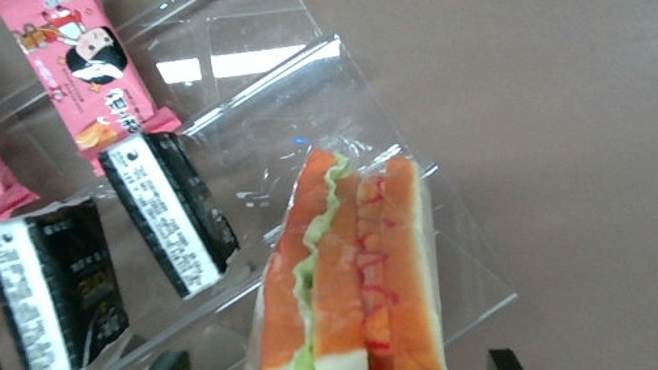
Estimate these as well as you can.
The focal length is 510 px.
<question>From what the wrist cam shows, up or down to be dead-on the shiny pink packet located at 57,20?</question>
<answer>Up</answer>
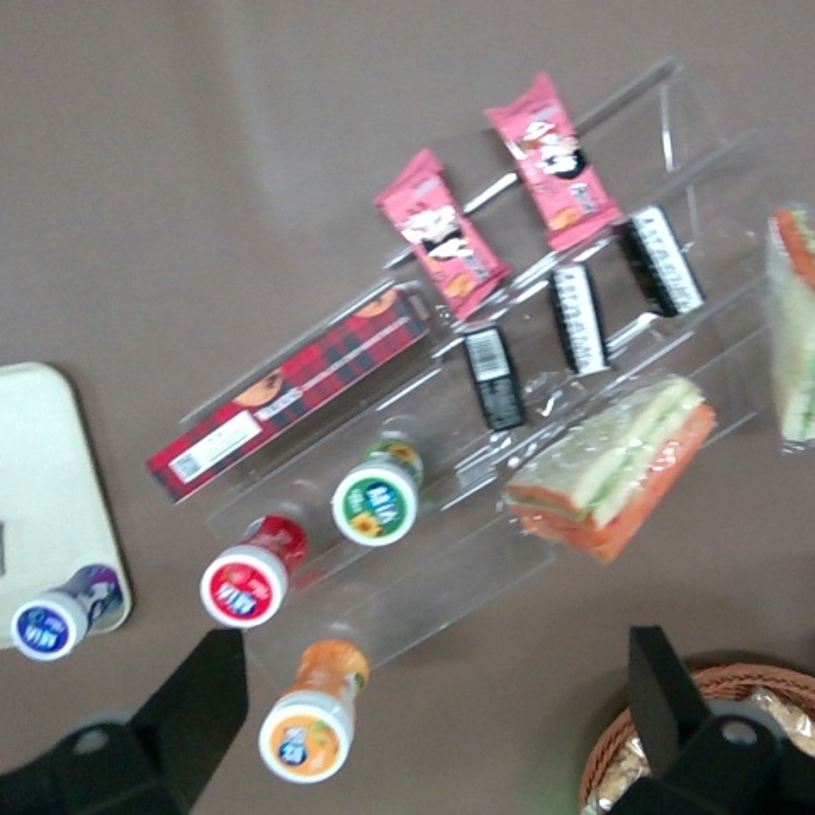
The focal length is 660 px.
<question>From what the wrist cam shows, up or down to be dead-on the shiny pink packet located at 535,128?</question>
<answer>Up</answer>
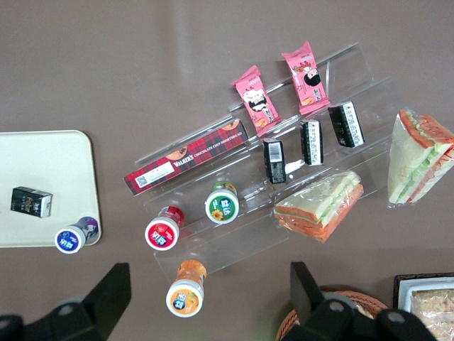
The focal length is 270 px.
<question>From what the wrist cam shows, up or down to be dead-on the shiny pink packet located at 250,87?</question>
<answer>Up</answer>
